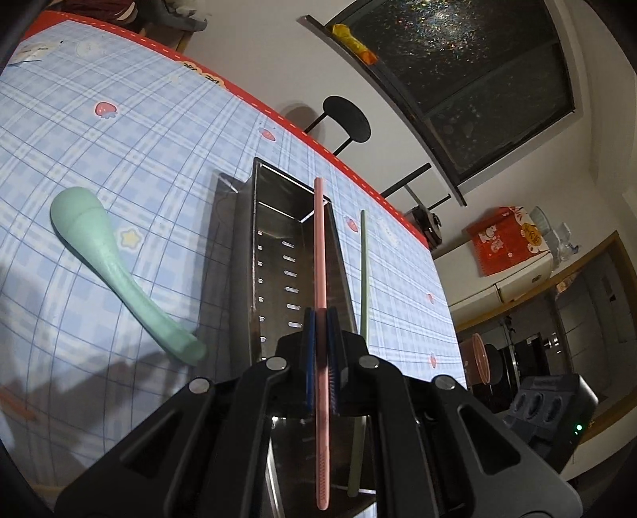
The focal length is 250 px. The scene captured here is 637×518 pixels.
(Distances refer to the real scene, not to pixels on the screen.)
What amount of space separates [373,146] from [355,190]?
91.2cm

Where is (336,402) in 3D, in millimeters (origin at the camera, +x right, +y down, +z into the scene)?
(6, 48, 71)

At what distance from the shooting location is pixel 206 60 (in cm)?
72.4

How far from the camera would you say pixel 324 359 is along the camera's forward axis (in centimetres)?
10.5

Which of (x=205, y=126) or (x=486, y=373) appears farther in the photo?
(x=486, y=373)

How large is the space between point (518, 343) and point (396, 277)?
3701 mm

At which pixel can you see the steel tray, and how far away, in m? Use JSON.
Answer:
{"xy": [279, 239], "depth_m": 0.234}

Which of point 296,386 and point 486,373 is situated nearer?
point 296,386

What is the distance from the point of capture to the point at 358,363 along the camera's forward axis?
0.078 metres

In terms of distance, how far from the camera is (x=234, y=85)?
0.317 m

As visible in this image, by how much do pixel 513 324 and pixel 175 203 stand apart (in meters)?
4.042

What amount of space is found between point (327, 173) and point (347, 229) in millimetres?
111

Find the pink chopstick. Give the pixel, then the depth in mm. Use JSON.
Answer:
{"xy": [319, 247], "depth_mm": 136}

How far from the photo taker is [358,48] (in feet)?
2.440

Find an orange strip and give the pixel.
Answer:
[16, 404]

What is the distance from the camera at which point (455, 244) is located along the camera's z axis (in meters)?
1.924

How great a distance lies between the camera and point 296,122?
1065mm

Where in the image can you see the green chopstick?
(363, 279)

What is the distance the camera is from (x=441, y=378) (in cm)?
6.6

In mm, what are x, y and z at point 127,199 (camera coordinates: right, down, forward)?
(-136, -40, 133)

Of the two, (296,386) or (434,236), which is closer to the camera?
(296,386)
